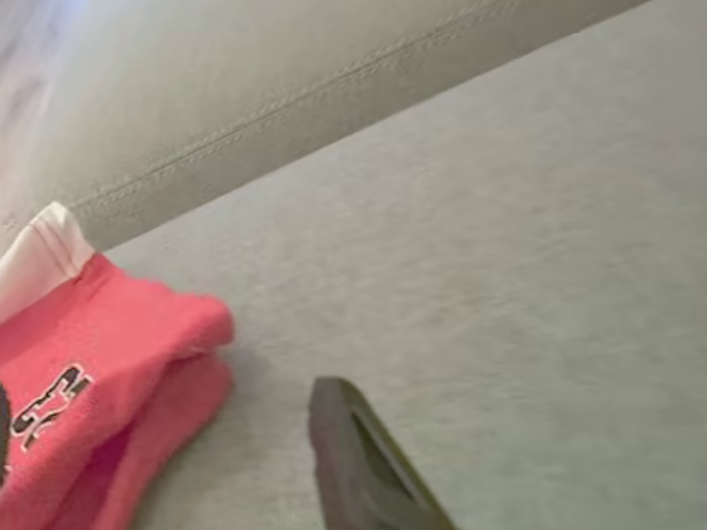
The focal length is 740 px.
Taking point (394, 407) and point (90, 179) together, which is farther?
point (90, 179)

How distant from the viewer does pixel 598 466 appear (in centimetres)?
16.5

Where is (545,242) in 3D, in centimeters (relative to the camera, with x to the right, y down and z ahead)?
(5.0, -0.5, 22.3)

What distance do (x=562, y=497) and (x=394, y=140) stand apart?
176 millimetres

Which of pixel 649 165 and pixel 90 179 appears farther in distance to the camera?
pixel 90 179

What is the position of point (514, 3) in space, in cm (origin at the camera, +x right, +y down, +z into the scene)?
(8.1, -13.8, 44.5)

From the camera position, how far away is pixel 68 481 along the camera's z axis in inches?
7.07

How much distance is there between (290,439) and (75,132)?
39.7cm

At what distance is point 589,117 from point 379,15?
8.96 inches

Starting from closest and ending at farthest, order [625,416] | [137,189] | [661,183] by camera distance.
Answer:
[625,416]
[661,183]
[137,189]

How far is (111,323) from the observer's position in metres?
0.238

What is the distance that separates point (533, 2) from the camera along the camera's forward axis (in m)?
0.445

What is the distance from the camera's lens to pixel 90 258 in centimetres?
29.1

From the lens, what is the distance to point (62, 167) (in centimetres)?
50.1

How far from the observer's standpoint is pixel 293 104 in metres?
0.460

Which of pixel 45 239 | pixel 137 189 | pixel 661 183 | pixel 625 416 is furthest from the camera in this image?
pixel 137 189

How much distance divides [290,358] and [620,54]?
6.36 inches

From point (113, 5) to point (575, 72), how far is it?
511 mm

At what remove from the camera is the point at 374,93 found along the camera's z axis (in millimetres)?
455

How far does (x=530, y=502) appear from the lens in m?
0.163

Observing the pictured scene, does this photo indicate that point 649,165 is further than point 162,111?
No

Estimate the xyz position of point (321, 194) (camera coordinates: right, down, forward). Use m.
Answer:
(-0.013, -0.027, 0.295)

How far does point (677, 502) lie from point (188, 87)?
40.5cm
